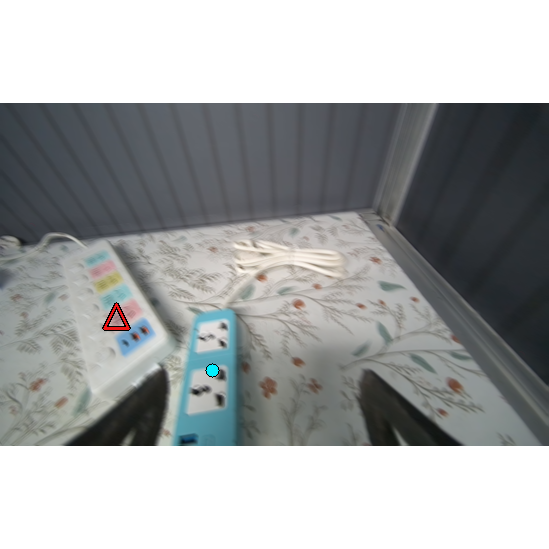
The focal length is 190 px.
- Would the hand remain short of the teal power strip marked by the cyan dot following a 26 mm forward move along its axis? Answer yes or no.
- yes
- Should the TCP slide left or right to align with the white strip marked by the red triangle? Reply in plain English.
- Aligning the TCP with the white strip marked by the red triangle requires a shift to the left.
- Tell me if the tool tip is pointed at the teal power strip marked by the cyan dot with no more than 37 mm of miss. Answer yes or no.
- no
